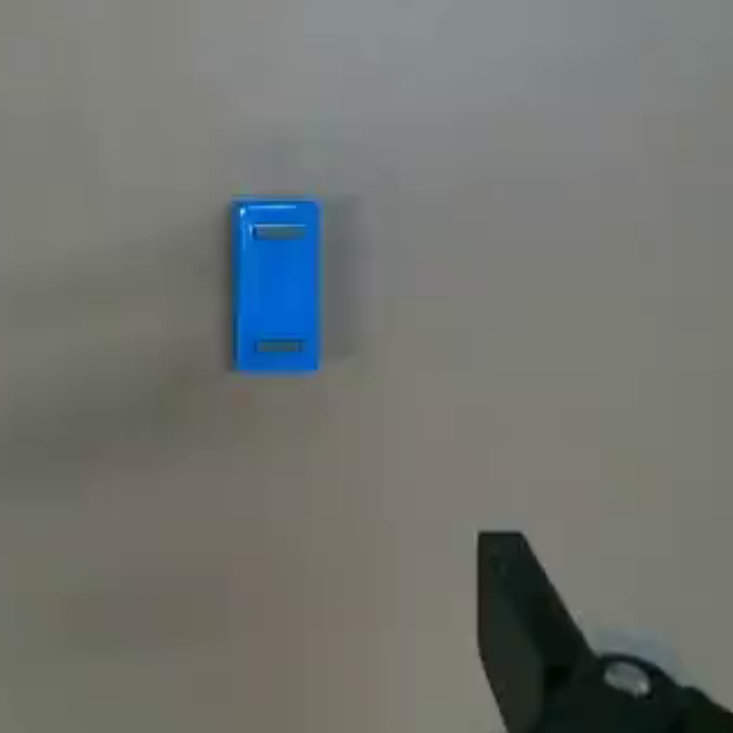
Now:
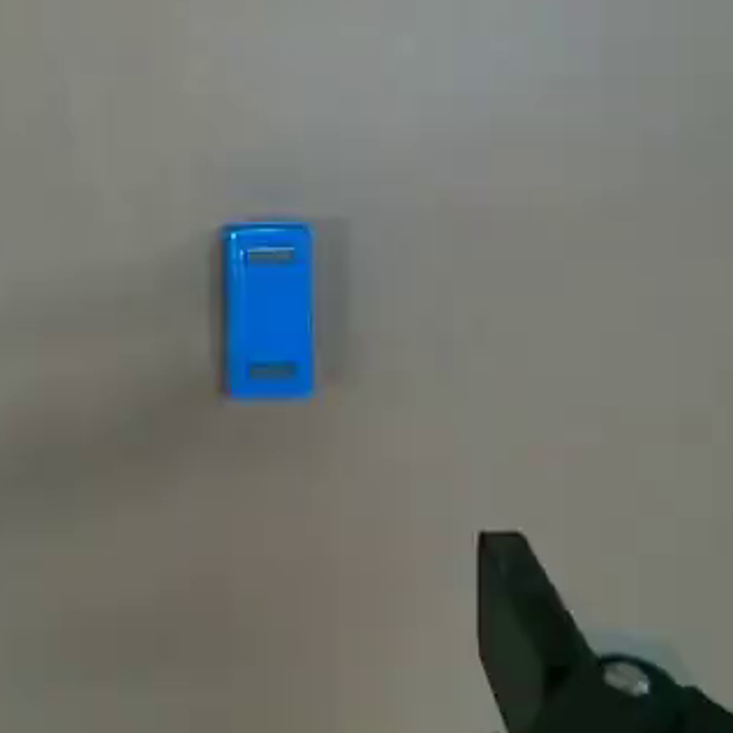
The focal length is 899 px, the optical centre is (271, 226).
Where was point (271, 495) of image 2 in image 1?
[276, 471]
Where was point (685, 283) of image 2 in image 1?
[688, 265]
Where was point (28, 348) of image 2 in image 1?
[37, 322]
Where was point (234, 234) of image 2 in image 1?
[243, 210]
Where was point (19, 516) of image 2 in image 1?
[26, 489]
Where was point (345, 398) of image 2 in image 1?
[351, 376]
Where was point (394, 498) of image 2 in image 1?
[397, 474]
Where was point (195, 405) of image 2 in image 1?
[202, 381]
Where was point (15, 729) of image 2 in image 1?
[19, 699]
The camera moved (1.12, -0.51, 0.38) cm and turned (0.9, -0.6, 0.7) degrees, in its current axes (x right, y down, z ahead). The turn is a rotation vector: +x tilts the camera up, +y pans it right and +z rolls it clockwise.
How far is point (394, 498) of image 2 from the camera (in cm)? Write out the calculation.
Same point in image 1: (397, 474)
Lens distortion: small
Corrected for the turn = (397, 474) rotated by (-0.9, 0.6, -0.7) degrees = (410, 488)
Disparity in x = 410 - 394 = 16 px
Pixels from centre = 410 - 271 = 139 px
Depth = (focal length * move right - pixels from centre * move ahead) / disparity = (899 * 1.12 - 139 * 0.38) / 16 = (1006.88 - 52.82) / 16 = 954.06 / 16 = 59.6 cm
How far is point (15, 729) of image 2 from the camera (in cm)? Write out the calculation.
Same point in image 1: (19, 699)
Lens distortion: small
Corrected for the turn = (19, 699) rotated by (-0.9, 0.6, -0.7) degrees = (33, 719)
Disparity in x = 33 - 15 = 18 px
Pixels from centre = 33 - 271 = -238 px
Depth = (focal length * move right - pixels from centre * move ahead) / disparity = (899 * 1.12 - (-238) * 0.38) / 18 = (1006.88 - (-90.44)) / 18 = 1097.32 / 18 = 61.0 cm
